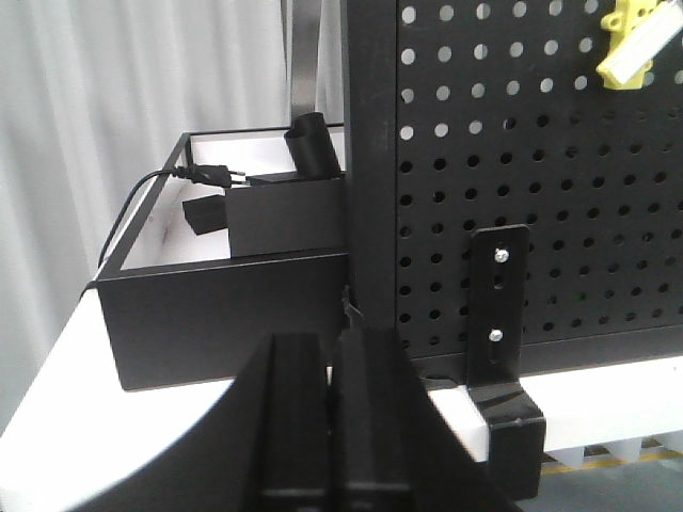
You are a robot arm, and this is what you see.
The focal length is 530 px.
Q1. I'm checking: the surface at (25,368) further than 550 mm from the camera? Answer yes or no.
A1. Yes.

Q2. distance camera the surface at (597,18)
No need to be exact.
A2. ~226 mm.

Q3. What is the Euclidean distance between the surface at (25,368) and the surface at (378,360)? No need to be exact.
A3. ~1152 mm.

